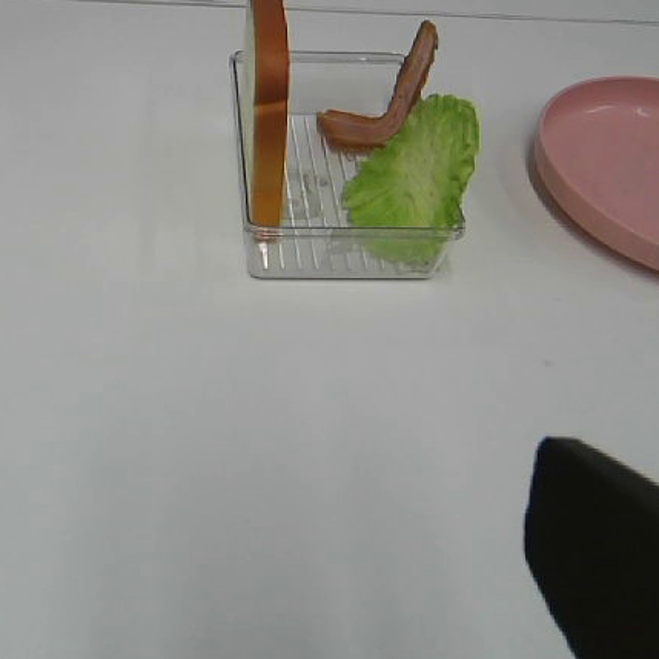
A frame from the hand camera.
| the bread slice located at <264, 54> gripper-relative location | 0.029 metres right, 0.048 metres up and 0.343 metres forward. |
